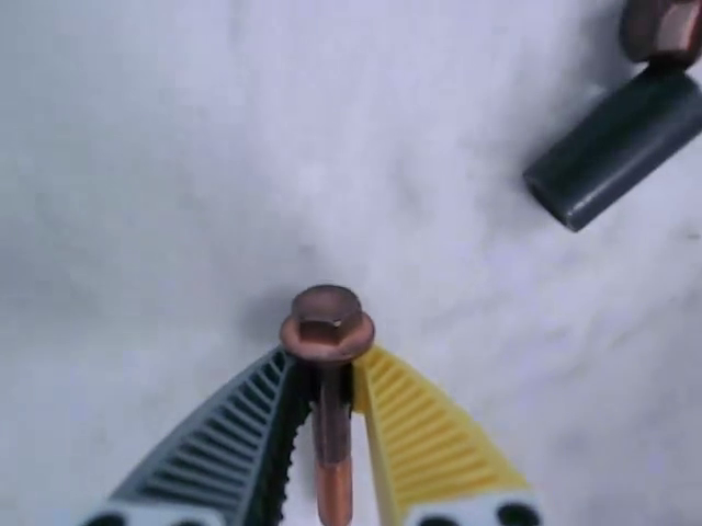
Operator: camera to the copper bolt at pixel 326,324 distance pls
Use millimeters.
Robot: The camera is 111mm from the copper bolt at pixel 326,324.
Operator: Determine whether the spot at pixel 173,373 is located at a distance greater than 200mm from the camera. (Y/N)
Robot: N
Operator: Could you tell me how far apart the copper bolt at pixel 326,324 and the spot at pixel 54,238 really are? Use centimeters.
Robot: roughly 7.6cm
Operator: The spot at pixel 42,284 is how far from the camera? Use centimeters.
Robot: 13.2cm or so.
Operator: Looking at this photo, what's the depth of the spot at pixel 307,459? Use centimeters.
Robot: Roughly 14.0cm from the viewpoint.
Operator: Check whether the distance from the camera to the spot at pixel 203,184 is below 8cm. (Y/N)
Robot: N
